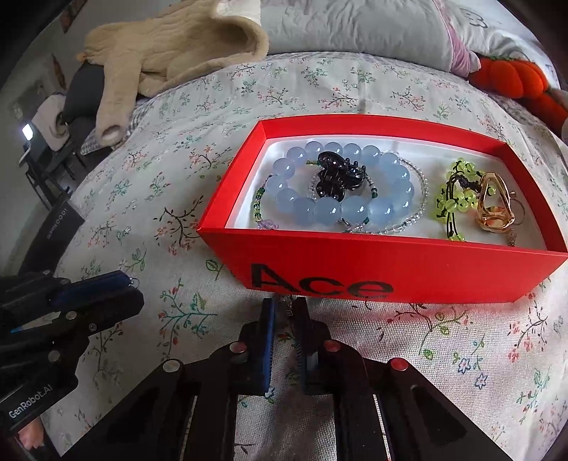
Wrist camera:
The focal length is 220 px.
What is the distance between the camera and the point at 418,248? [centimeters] Roughly 6.0 centimetres
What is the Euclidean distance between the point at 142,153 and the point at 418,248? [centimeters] Roughly 35.9 centimetres
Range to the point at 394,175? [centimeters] Roughly 9.6 centimetres
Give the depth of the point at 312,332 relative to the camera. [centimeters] Roughly 8.9 centimetres
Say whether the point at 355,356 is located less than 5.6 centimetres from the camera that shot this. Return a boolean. False
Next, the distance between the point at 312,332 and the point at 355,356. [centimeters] Roughly 2.3 centimetres
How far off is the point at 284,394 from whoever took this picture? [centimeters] Roughly 9.0 centimetres
